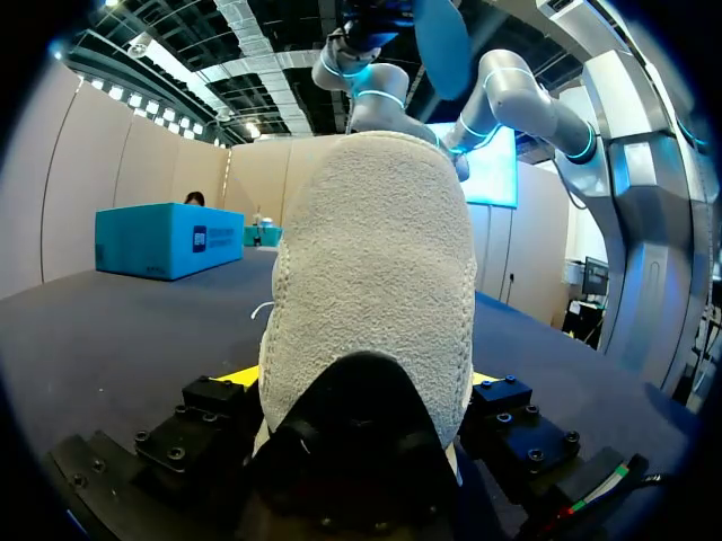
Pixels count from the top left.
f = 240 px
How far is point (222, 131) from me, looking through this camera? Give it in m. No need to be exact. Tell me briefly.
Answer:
4.6 m or so.
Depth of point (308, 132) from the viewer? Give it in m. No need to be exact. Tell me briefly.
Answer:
5.1 m or so.
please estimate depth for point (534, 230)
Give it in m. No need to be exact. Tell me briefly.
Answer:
About 2.0 m.
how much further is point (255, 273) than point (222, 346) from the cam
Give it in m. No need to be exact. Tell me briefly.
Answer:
That's about 0.3 m.
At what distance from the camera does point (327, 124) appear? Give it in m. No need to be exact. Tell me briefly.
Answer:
Around 5.1 m.
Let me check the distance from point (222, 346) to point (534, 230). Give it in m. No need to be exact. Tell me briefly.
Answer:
2.8 m or so.
